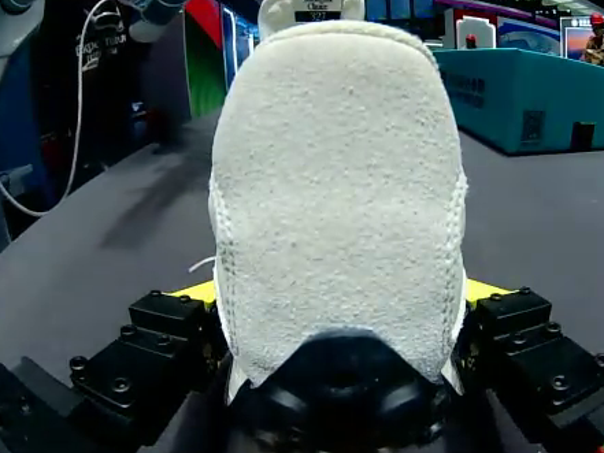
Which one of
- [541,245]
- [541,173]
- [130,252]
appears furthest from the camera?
[541,173]

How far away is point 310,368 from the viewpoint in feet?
0.20

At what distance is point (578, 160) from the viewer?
254mm

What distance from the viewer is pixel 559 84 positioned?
0.23 m

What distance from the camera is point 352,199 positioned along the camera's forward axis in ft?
0.20

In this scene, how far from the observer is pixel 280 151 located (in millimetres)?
62

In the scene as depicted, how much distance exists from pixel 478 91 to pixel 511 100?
0.09m

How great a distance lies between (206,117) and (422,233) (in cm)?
85.0

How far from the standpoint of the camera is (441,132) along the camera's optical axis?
0.192ft

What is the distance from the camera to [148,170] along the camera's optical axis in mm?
391

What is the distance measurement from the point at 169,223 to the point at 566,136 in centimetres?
50.4

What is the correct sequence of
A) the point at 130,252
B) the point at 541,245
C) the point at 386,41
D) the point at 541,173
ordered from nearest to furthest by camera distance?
the point at 386,41 → the point at 541,245 → the point at 130,252 → the point at 541,173

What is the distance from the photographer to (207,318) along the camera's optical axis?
0.284 ft

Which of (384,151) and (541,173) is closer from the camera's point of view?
(384,151)

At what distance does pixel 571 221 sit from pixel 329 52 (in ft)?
0.80

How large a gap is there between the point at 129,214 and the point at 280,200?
0.27 metres

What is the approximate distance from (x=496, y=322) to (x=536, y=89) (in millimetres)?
353

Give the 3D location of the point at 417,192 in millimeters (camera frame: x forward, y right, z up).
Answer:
(60, 25, 7)

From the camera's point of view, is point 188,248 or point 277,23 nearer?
point 277,23

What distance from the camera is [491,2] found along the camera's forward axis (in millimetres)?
4499

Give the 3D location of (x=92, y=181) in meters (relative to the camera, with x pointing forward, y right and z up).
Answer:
(0.377, -0.342, 0.053)

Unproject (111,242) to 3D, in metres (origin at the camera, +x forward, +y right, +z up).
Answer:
(0.220, -0.170, -0.023)

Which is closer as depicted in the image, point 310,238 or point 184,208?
point 310,238
